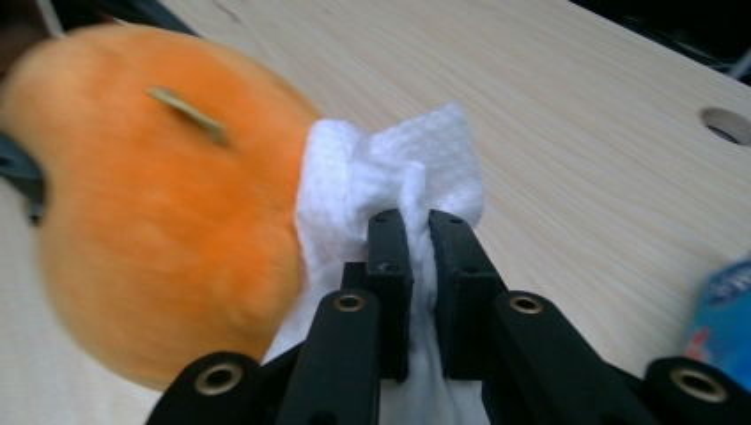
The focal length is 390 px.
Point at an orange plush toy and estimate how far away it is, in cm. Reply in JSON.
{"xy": [172, 291], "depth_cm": 11.1}
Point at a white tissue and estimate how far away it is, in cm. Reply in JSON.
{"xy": [404, 169], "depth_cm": 11.6}
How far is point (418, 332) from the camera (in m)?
0.084
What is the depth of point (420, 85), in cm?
30.9
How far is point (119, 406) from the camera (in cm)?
15.5
